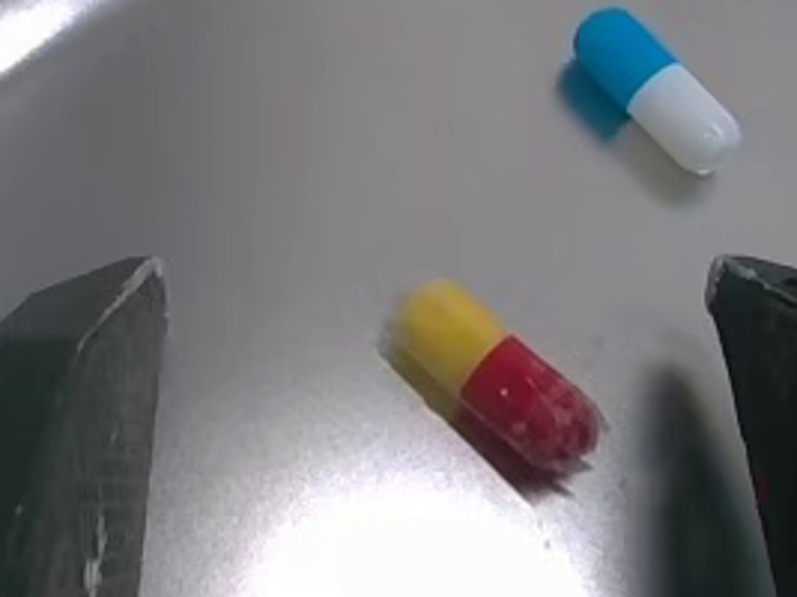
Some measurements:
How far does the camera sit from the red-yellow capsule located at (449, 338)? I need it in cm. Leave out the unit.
10.0
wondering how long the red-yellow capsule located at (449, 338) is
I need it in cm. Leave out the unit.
2.0
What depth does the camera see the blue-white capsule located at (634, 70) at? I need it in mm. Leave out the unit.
117
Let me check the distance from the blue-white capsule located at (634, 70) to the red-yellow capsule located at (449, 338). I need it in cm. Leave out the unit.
3.6
